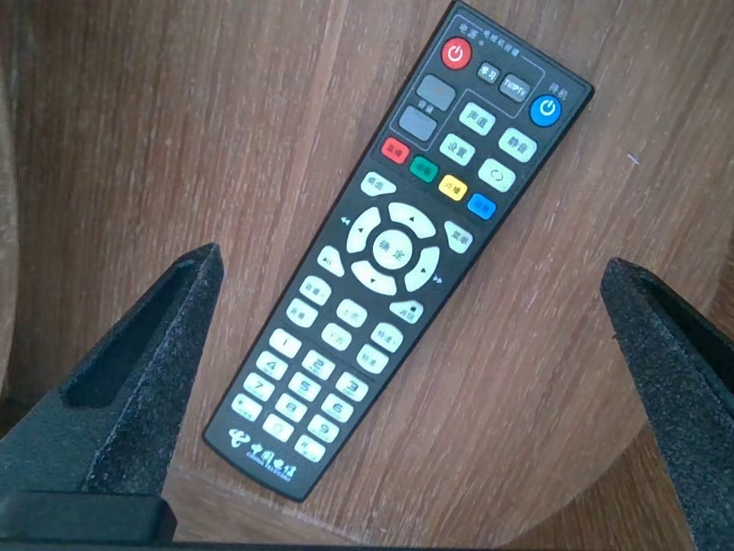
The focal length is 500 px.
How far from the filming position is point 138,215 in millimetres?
201

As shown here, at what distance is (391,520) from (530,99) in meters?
0.178

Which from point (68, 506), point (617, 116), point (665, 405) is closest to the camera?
point (68, 506)

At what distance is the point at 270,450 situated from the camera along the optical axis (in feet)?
0.629

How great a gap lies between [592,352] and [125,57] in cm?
20.0

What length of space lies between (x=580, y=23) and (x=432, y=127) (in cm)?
5.4

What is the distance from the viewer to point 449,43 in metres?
0.143

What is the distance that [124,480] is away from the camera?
0.252 ft

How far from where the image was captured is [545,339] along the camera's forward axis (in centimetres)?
17.9

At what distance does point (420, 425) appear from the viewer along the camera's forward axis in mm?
200

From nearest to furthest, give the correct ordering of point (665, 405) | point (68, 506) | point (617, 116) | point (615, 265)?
point (68, 506) < point (665, 405) < point (615, 265) < point (617, 116)

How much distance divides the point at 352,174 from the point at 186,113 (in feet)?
0.234

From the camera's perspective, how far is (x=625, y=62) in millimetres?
149

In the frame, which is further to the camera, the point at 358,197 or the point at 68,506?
the point at 358,197

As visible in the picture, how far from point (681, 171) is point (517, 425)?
0.348 feet

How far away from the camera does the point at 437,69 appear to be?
0.147 metres

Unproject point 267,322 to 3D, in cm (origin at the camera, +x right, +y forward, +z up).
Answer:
(-3.5, 18.0, -1.7)

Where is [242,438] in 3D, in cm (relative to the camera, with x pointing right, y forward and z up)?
(-4.8, 19.3, -6.3)

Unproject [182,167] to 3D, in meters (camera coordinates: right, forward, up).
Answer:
(-0.070, 0.191, 0.041)

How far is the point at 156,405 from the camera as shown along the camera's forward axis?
89 millimetres

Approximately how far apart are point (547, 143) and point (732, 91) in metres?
0.057

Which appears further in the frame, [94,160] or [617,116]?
[94,160]

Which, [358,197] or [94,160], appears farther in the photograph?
[94,160]
